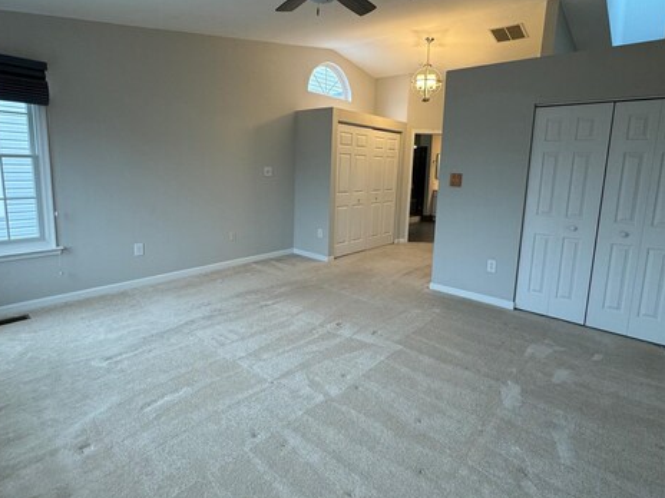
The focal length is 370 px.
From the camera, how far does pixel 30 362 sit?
2.65 m

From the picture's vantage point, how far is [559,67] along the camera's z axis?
130 inches

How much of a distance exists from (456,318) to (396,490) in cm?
214

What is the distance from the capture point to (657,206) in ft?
10.1

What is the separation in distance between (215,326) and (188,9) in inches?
119

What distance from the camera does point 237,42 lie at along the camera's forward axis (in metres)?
4.54

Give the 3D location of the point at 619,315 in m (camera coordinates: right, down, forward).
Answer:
(2.55, 0.57, 3.36)

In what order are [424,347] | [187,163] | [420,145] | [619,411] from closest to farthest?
[619,411]
[424,347]
[187,163]
[420,145]

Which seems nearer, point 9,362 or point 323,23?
point 9,362

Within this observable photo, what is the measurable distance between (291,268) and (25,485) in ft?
11.7

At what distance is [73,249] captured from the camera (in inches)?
146

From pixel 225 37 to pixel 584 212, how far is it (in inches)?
176

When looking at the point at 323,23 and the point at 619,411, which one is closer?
the point at 619,411

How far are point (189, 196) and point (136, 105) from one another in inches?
46.8

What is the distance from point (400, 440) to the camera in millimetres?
2057

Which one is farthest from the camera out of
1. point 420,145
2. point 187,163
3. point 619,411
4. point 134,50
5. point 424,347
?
point 420,145

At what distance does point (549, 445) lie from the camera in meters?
2.07

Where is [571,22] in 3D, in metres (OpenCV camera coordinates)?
(2.95, -2.83, 4.37)

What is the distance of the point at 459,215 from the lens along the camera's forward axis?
4.14 metres

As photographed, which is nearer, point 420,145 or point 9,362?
point 9,362

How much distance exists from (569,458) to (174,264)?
4.17 m

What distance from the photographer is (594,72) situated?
314 cm

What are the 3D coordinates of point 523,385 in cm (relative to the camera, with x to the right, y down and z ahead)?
(129, 91, 259)
